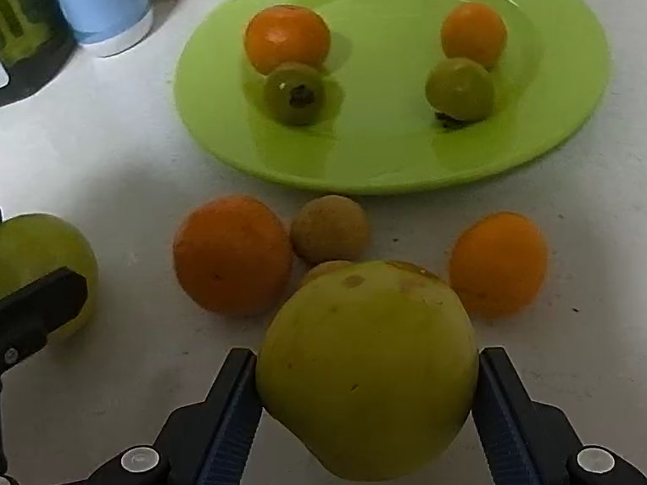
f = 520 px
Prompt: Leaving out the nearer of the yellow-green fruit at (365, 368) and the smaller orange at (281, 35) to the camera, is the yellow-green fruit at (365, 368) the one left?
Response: no

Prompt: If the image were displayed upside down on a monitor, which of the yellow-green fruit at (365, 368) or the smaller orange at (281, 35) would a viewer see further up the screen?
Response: the yellow-green fruit

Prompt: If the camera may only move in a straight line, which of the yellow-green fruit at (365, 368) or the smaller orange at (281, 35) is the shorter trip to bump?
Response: the yellow-green fruit

